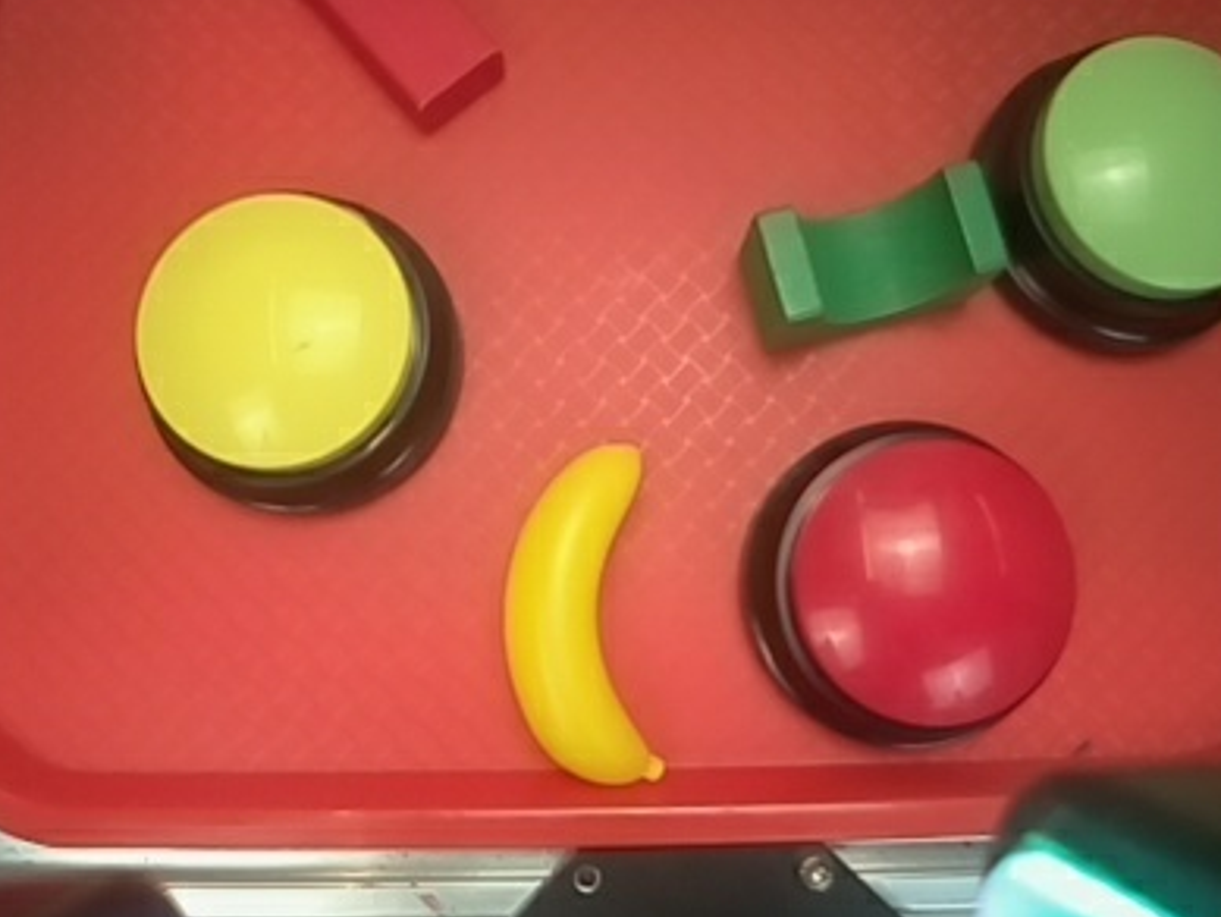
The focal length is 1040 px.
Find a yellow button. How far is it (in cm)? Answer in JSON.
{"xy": [277, 303], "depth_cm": 25.1}
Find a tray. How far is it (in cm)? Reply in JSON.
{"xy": [751, 4], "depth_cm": 29.3}
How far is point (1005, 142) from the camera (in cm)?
27.4
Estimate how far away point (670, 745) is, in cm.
28.2
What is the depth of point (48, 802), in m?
0.267
